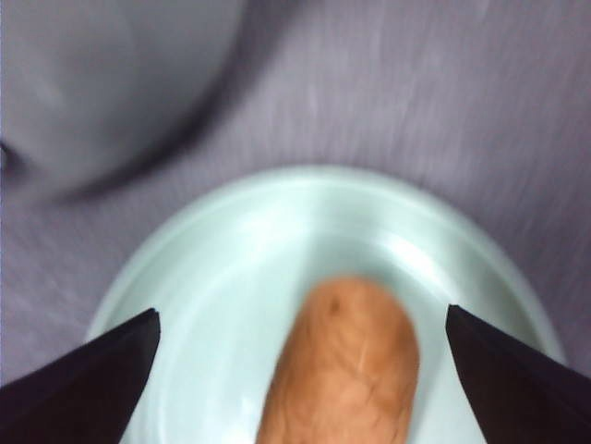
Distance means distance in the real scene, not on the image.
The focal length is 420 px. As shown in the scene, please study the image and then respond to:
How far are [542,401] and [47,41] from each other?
23.8 cm

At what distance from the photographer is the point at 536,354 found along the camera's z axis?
94 millimetres

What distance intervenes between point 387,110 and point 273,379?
15.0cm

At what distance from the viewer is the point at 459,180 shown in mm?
210

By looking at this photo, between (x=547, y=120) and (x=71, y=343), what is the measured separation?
0.269m

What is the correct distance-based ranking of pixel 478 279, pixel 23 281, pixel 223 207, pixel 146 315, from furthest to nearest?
1. pixel 23 281
2. pixel 223 207
3. pixel 478 279
4. pixel 146 315

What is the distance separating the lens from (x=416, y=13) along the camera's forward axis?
242 millimetres

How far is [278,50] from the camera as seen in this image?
0.826 ft

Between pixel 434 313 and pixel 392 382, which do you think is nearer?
pixel 392 382

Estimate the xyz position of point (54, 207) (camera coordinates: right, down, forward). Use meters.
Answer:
(-0.146, -0.008, 0.246)

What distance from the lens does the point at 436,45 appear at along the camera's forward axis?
0.234m

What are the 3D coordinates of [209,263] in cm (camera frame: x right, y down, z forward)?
(-4.7, 2.1, 20.8)

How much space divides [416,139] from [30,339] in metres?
0.231

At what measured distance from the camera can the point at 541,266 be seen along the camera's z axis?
0.628 feet

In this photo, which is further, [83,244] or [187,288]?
[83,244]

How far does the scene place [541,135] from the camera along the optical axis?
0.209 m

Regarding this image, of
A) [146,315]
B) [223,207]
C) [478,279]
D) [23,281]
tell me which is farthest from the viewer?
[23,281]

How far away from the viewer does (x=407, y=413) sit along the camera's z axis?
0.461 feet

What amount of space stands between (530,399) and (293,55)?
0.218 meters

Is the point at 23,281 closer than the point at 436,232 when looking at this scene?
No

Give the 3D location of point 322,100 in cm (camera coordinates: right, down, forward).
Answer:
(1.1, -6.8, 23.7)

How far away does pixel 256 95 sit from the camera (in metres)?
0.245

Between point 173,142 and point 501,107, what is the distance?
18.1cm
